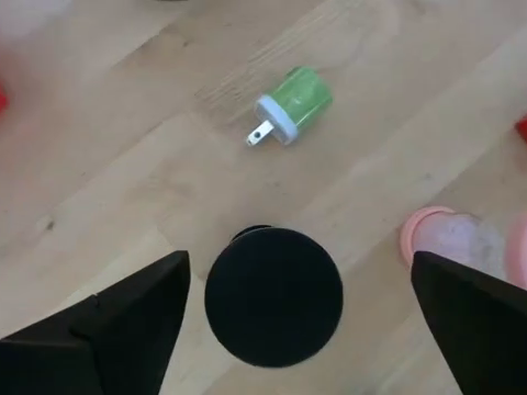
- Am I, at my fingertips, closer than 5.2 centimeters to the plug adapter located at x=290, y=103? Write 1 for yes and 0 for no.
- 0
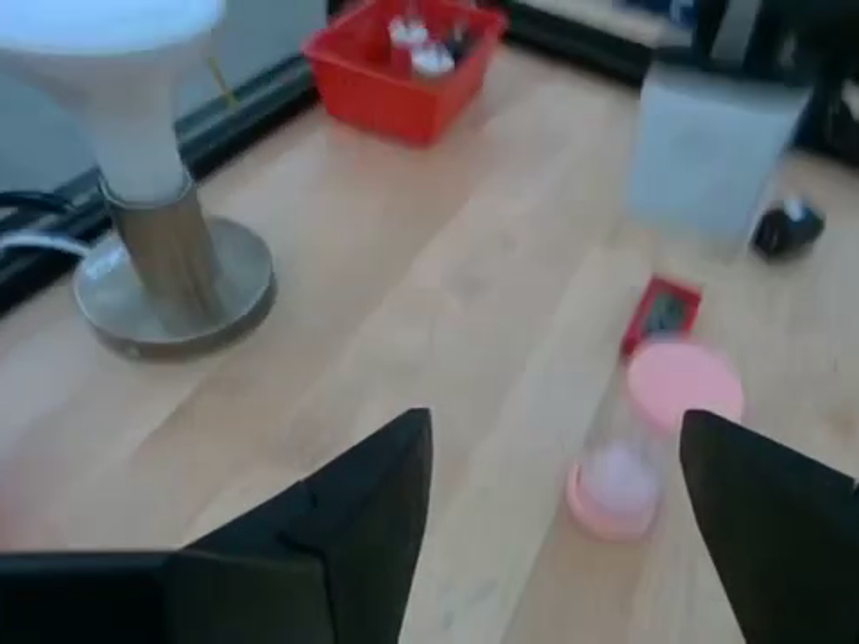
- Am I, at my fingertips, closer than 20 centimeters to the pink hourglass located at x=650, y=439? Write 1 for yes and 0 for no.
- 1
